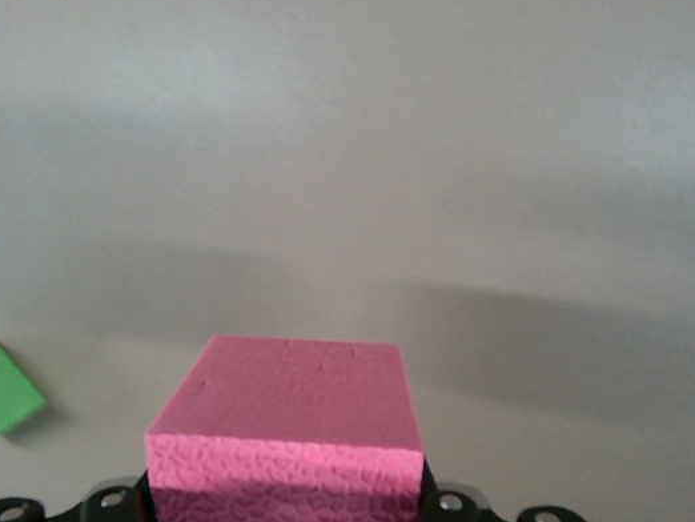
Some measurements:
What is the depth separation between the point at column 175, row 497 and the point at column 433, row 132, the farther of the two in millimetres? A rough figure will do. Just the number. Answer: 177
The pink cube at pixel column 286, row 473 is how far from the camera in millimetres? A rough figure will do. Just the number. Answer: 111
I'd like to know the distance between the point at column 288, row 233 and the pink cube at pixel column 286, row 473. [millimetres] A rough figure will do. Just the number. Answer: 215
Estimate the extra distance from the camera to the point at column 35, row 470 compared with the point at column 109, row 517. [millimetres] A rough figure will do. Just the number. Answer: 286
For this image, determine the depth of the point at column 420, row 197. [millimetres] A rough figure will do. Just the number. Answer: 300
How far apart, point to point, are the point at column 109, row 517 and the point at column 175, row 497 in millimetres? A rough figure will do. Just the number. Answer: 15
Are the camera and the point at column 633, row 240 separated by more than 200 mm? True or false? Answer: true
